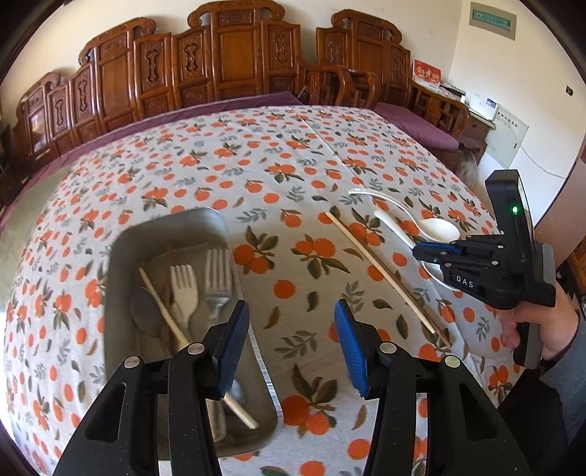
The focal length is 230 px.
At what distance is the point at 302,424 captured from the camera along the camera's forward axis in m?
0.14

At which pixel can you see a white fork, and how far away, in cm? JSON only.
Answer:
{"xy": [184, 289], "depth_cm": 19.5}

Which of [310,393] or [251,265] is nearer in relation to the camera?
[310,393]

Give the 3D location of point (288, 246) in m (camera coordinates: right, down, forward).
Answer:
(-0.004, -0.002, 0.250)

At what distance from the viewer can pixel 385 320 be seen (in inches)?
7.92

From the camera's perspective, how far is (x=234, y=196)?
0.977 feet

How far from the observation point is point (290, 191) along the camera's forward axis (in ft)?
1.02

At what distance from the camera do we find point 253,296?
0.691 ft

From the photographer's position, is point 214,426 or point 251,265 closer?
point 214,426

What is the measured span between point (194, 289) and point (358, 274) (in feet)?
0.55

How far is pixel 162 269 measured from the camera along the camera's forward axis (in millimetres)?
216

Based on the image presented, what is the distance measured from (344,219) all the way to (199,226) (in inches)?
6.95

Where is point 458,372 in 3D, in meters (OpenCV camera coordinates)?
(0.058, 0.043, 0.054)

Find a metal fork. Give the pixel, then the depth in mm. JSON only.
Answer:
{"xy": [217, 282], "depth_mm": 214}

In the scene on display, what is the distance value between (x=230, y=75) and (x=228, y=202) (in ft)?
3.53

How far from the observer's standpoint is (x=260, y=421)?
0.460ft

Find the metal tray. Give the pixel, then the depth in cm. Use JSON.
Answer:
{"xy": [121, 293], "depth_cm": 16.6}

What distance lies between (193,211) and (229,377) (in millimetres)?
172

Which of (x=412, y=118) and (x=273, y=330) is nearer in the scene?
(x=273, y=330)

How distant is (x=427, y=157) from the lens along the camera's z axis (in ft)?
1.46
